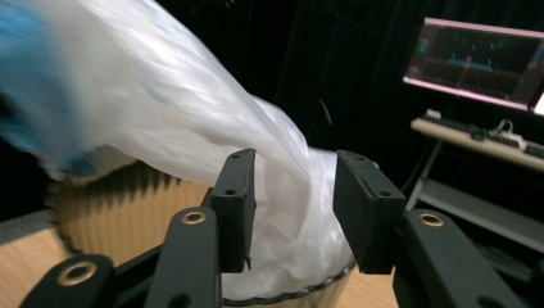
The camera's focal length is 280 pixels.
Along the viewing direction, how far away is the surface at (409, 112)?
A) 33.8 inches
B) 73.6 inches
B
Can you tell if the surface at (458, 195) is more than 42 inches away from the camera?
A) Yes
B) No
A
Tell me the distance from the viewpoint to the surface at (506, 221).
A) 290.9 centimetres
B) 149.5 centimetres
B
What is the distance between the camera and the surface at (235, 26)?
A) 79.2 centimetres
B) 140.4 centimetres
B
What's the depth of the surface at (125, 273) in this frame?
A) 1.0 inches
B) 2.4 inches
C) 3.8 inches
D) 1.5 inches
B
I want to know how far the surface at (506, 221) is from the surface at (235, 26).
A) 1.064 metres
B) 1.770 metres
B
